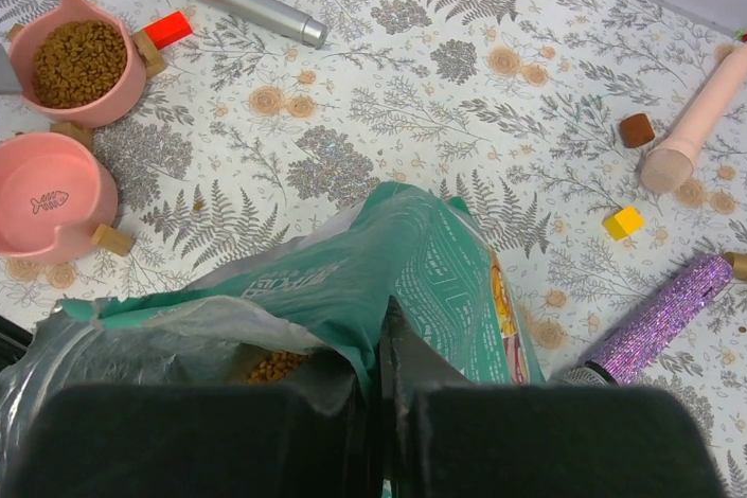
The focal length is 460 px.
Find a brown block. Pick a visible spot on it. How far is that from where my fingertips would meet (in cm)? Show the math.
Where the fingertips would meet: at (378, 305), depth ~ 14.9 cm
Brown block: at (109, 238), depth ~ 44.1 cm
Ahead = object depth - fingertip depth = 44.1 - 14.9 = 29.2 cm
Right of the fingertips ~ -26.2 cm
Down from the fingertips ~ -2.8 cm
Total distance = sqrt(ahead**2 + right**2 + down**2) = sqrt(29.2**2 + (-26.2)**2 + (-2.8)**2) = 39.3 cm
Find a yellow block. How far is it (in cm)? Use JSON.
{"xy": [627, 221], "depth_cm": 48.4}
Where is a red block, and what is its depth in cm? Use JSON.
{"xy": [169, 29], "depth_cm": 53.0}
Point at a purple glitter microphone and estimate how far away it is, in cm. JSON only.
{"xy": [636, 343], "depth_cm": 43.6}
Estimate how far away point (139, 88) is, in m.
0.50
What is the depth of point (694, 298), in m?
0.45
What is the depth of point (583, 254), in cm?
49.8
